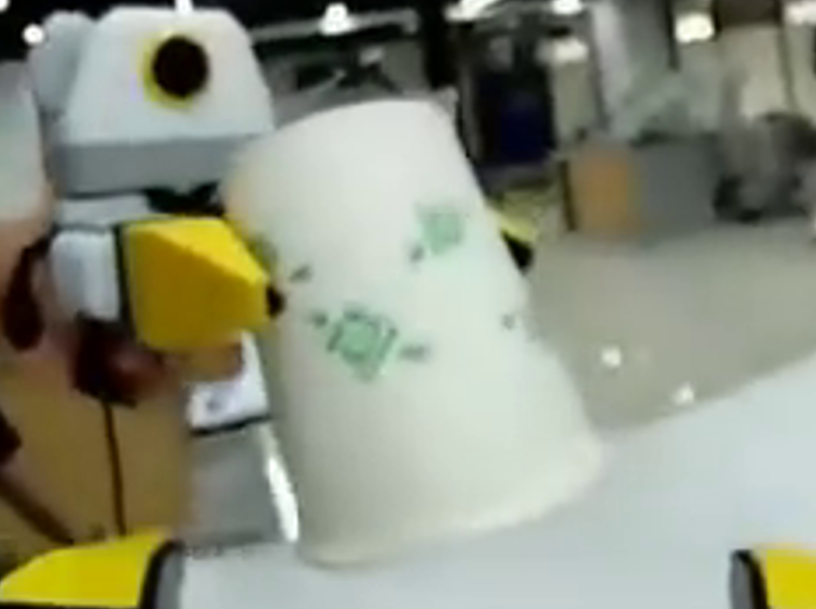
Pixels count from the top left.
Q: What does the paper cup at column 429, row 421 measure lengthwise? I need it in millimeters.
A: 83
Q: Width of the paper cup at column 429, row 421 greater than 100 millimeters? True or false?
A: false
